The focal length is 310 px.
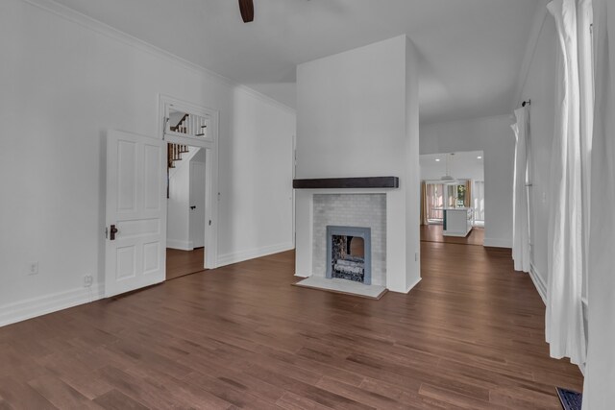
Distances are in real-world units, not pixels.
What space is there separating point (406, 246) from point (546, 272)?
1.50m

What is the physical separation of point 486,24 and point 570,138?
237 centimetres

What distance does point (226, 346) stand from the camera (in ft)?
8.00

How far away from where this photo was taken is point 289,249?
6.99 m

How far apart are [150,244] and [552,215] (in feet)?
14.3

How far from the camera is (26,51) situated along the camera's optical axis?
3064mm

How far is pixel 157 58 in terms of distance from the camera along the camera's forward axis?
14.0 feet

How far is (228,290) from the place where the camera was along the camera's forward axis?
3.91m

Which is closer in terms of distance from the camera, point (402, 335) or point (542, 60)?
point (402, 335)

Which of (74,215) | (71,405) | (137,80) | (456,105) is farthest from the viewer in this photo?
(456,105)

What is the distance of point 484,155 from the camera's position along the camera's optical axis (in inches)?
299

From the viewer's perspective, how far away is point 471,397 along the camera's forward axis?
70.6 inches

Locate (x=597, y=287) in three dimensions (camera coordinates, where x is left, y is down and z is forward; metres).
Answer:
(-1.26, 0.36, 1.33)

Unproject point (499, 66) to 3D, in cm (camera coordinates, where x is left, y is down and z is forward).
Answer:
(-305, -220, 487)

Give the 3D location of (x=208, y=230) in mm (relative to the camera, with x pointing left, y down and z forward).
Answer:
(1666, 435, 5125)

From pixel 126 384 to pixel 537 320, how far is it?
3499 millimetres

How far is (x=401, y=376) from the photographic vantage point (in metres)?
2.01

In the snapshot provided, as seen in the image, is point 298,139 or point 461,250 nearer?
point 298,139

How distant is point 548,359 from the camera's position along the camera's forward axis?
222 centimetres

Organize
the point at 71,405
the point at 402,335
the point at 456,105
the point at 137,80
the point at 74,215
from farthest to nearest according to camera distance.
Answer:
the point at 456,105 > the point at 137,80 > the point at 74,215 > the point at 402,335 > the point at 71,405

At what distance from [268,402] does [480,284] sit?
3532 millimetres

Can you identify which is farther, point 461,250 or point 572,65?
point 461,250

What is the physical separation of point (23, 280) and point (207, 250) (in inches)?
94.0
